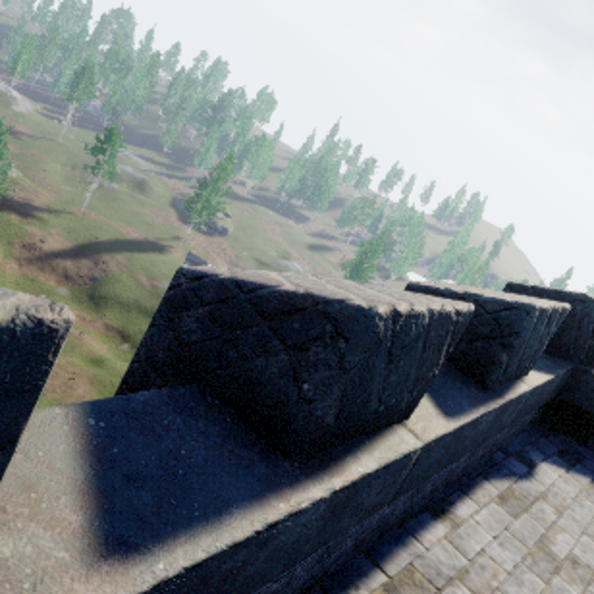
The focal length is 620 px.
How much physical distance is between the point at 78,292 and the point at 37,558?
239ft

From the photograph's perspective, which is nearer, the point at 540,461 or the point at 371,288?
the point at 371,288

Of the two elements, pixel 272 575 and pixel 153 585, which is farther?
pixel 272 575

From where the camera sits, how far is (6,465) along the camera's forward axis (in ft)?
6.10

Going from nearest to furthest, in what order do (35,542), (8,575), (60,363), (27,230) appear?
(8,575), (35,542), (60,363), (27,230)

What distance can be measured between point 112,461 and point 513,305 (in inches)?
147

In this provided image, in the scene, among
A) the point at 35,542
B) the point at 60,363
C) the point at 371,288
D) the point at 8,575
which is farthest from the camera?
the point at 60,363

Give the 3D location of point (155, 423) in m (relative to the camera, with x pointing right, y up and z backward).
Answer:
(-0.61, -0.58, -3.04)

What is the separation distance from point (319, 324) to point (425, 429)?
61.7 inches

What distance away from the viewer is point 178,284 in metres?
3.67

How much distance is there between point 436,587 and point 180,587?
109 inches

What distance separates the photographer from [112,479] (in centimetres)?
262

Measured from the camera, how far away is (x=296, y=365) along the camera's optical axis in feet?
10.4

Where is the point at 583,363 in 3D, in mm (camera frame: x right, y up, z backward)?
(4123, -983, -8253)

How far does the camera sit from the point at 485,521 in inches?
218

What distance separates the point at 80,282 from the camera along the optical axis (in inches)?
2874

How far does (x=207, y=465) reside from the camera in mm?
2920

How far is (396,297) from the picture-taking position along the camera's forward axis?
3.51 metres

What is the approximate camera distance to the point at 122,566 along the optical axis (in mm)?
2275

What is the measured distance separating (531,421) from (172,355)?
19.0 ft

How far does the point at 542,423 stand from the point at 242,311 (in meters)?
6.54

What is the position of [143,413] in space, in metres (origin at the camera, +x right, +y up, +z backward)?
(-0.67, -0.54, -3.07)

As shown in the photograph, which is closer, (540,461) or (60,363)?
(540,461)
